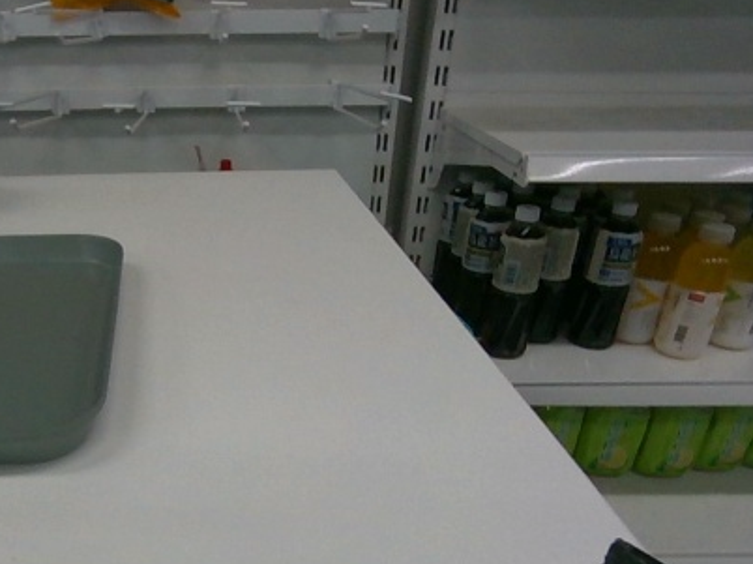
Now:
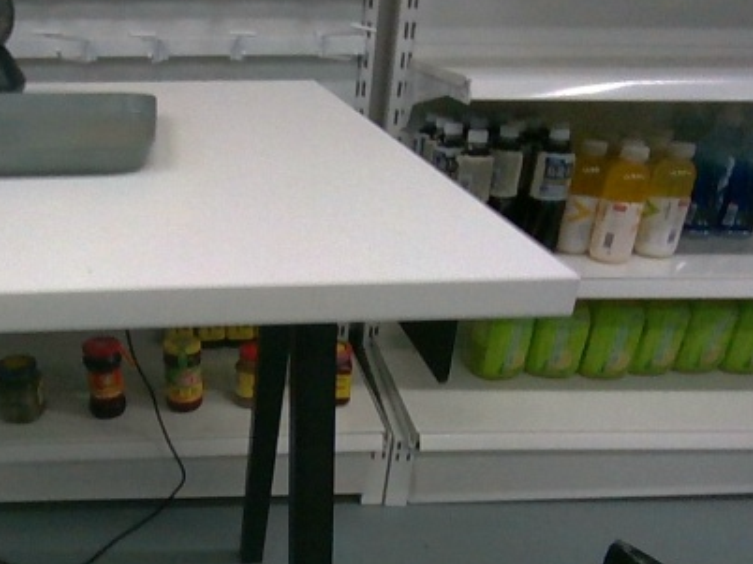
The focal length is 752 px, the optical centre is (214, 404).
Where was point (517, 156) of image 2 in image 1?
[573, 233]
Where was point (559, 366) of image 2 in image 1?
[611, 464]
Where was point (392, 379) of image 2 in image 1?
hidden
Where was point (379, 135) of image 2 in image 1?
[445, 317]
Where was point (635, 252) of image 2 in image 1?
[711, 344]
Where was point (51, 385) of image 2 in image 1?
hidden
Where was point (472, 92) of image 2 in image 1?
[530, 173]
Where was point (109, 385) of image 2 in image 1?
hidden
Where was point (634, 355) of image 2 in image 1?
[698, 450]
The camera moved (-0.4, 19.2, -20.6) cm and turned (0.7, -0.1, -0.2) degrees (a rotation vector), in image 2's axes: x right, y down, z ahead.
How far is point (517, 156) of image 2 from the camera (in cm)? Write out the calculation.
Same point in image 1: (573, 233)
Lens distortion: small
Without the rotation = (573, 233) rotated by (-0.7, 0.1, 0.2) degrees = (574, 244)
Parallax in y = 244 - 156 = 88 px
Pixels from centre = 244 - 404 = -160 px
Depth = (focal length * move down - pixels from centre * move ahead) / parallax = (752 * 19.2 - (-160) * (-20.6)) / 88 = (14438.4 - 3296) / 88 = 11142.4 / 88 = 126.6 cm
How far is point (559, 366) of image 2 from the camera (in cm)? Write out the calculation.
Same point in image 1: (611, 464)
Lens distortion: small
Without the rotation = (611, 464) rotated by (-0.7, 0.1, 0.2) degrees = (613, 475)
Parallax in y = 475 - 366 = 109 px
Pixels from centre = 475 - 404 = 71 px
Depth = (focal length * move down - pixels from centre * move ahead) / parallax = (752 * 19.2 - 71 * (-20.6)) / 109 = (14438.4 - (-1462.6)) / 109 = 15901 / 109 = 145.9 cm
